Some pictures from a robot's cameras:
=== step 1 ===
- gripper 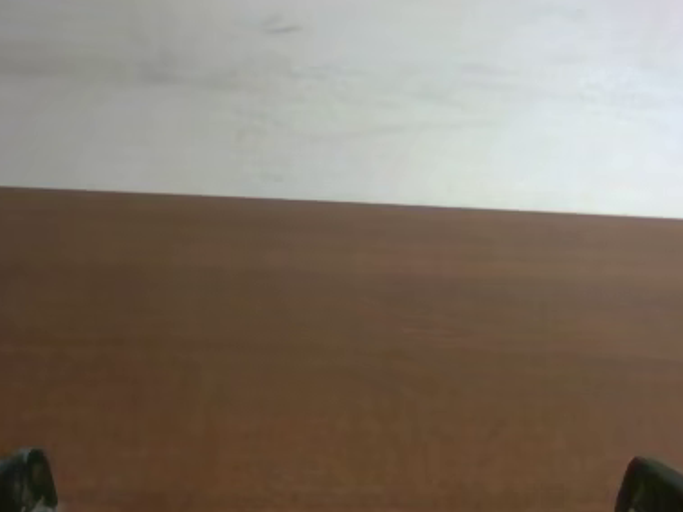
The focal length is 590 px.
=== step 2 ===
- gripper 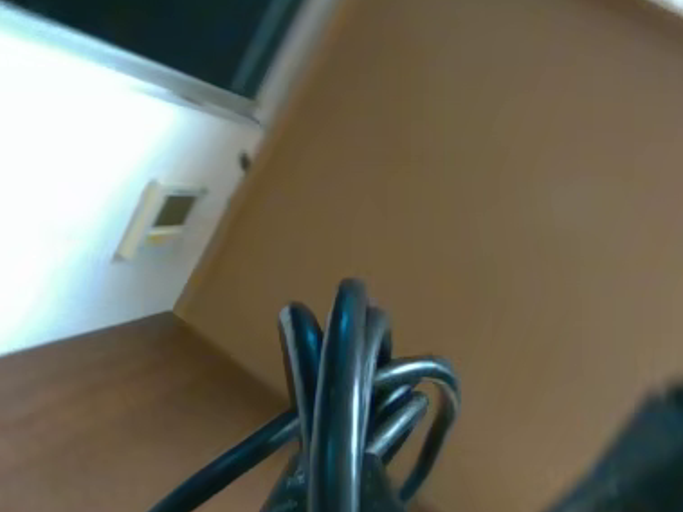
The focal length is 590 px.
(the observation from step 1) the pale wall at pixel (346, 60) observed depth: 567 millimeters
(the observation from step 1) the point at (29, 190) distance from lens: 619 millimeters
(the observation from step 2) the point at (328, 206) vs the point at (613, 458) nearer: the point at (613, 458)
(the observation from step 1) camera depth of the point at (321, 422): 345 millimeters
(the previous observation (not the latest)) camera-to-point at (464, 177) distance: 621 millimeters
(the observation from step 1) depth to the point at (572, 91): 579 millimeters
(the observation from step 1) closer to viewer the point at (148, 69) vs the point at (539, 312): the point at (539, 312)
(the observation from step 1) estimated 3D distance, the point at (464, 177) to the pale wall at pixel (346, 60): 171 millimeters
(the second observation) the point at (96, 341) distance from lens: 854 millimeters
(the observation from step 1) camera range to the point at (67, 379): 366 millimeters
